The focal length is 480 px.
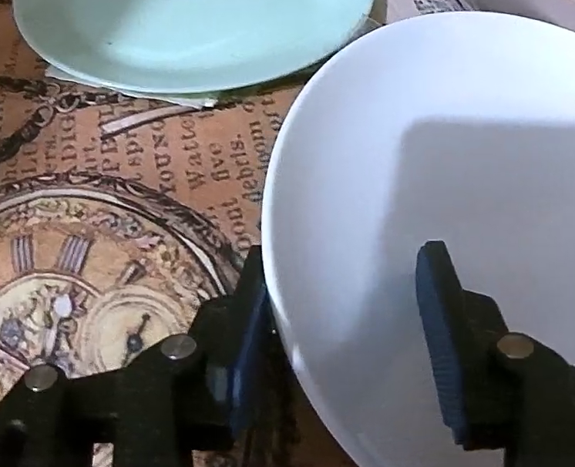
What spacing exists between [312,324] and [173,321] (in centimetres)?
4.7

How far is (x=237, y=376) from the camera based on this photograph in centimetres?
8.1

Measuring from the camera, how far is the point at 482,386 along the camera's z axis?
74 mm

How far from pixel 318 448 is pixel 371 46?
125 millimetres

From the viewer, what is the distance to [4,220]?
5.67 inches

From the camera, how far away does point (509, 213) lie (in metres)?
0.154

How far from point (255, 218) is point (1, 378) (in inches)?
3.85

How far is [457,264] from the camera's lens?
0.466 ft

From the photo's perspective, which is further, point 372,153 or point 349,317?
point 372,153

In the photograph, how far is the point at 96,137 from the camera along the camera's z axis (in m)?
0.166

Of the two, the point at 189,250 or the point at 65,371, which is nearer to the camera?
the point at 65,371

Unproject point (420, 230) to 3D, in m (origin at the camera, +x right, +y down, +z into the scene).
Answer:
(0.041, 0.000, 0.144)

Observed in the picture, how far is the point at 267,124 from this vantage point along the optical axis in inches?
6.92

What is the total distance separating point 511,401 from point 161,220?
0.116 metres

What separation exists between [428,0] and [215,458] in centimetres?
24.3

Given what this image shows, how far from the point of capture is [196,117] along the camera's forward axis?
175 mm

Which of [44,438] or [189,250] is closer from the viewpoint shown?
[44,438]

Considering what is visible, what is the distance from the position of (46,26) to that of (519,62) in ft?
0.679

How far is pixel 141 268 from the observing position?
141 millimetres

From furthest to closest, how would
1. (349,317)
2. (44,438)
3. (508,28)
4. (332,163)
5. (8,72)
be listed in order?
(8,72), (508,28), (332,163), (349,317), (44,438)

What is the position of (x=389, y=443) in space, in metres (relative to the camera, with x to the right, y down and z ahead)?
(0.020, 0.046, 0.092)

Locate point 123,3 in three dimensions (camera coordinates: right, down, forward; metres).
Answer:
(-0.085, -0.109, 0.204)

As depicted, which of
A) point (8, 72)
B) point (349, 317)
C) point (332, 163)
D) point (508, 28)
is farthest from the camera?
point (8, 72)
